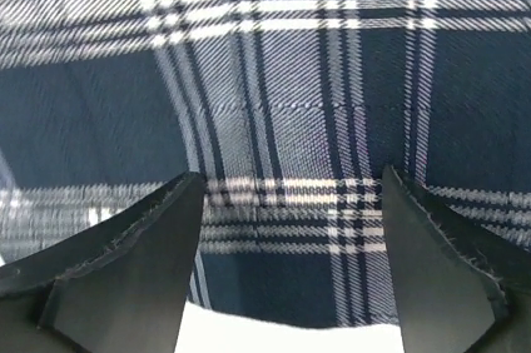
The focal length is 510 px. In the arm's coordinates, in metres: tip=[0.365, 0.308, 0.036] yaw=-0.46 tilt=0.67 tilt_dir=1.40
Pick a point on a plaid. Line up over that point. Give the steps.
Plaid: pixel (284, 6)
Where the gripper would land: (286, 178)
Offset right in the image ≈ 0.003 m
Offset up in the image ≈ 0.051 m
Image right, in the arm's axes = (cos(yaw), sin(yaw)) = (cos(-0.46), sin(-0.46)) = (0.896, -0.444)
Image up, in the arm's axes = (-sin(yaw), cos(yaw)) = (0.444, 0.896)
Move = offset right × image right + offset up × image up = 0.003 × (0.896, -0.444) + 0.051 × (0.444, 0.896) = (0.025, 0.044) m
New position = tip + move = (0.365, 0.308) + (0.025, 0.044) = (0.390, 0.352) m
Length of the move = √(0.025² + 0.044²) = 0.051 m
Lined up already (within 0.02 m)? 0.051 ≥ 0.02, so no
